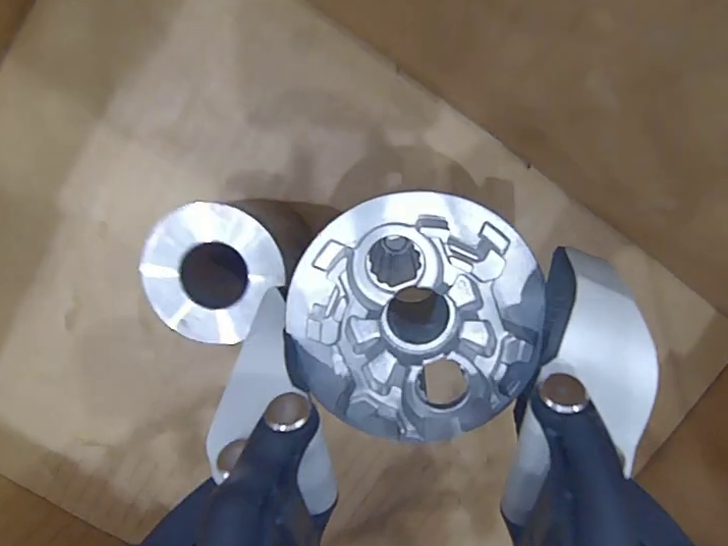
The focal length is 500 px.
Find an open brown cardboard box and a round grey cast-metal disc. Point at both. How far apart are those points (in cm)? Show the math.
Open brown cardboard box: at (515, 34), depth ≈ 8.7 cm
Round grey cast-metal disc: at (405, 378), depth ≈ 10.5 cm
Gap across the image ≈ 6.9 cm
Depth gap = 10.5 − 8.7 = 1.8 cm
Total distance = √(gap across the image² + depth gap²) = √(6.9² + 1.8²) = 7.1 cm
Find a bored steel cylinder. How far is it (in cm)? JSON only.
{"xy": [208, 272], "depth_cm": 13.6}
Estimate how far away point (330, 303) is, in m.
0.107
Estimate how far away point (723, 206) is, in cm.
9.8
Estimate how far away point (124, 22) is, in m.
0.163
